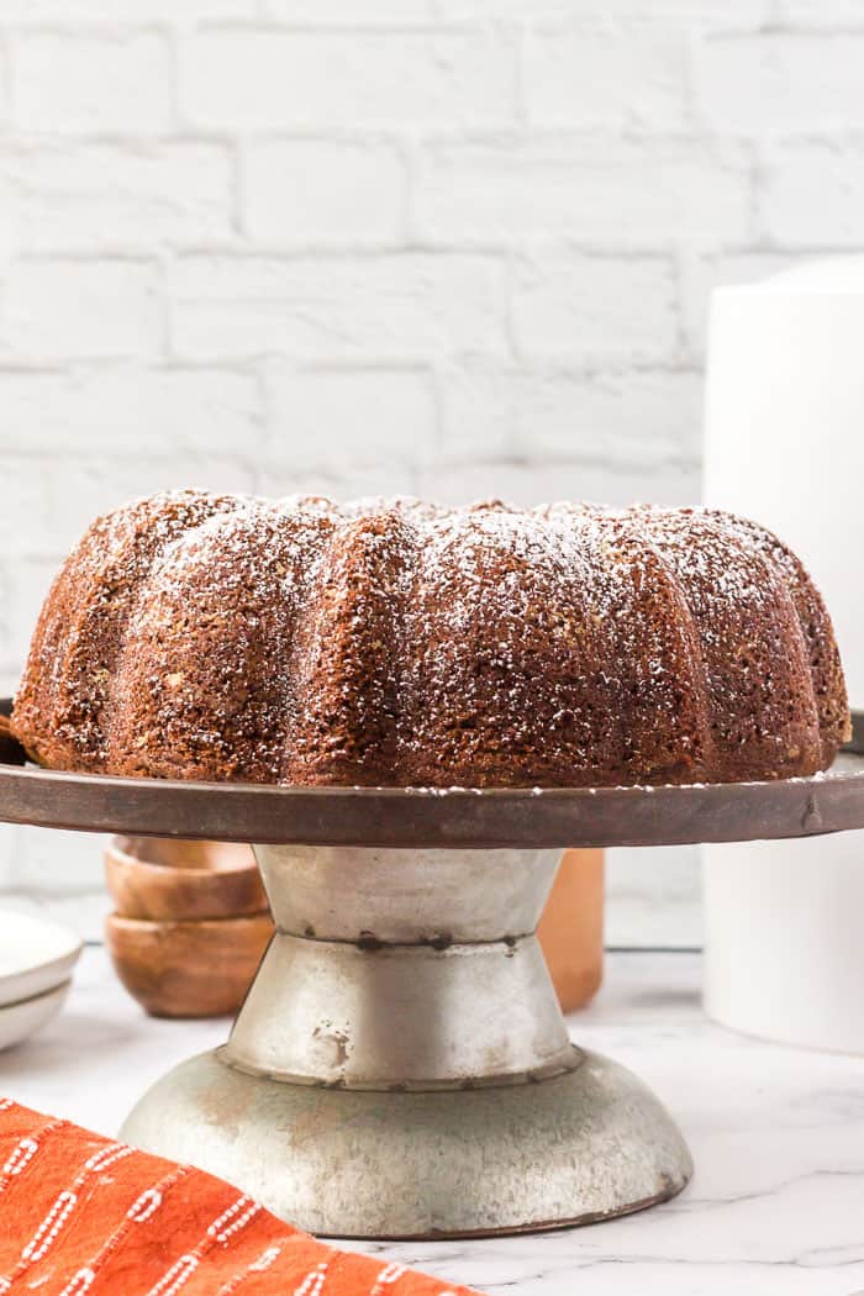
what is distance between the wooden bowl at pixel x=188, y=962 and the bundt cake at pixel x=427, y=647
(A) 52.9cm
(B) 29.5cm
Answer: (B)
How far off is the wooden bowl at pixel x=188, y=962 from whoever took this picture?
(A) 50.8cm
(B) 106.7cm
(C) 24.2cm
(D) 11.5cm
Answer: (B)
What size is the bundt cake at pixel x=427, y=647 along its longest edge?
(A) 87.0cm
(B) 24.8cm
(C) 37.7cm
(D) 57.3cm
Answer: (B)
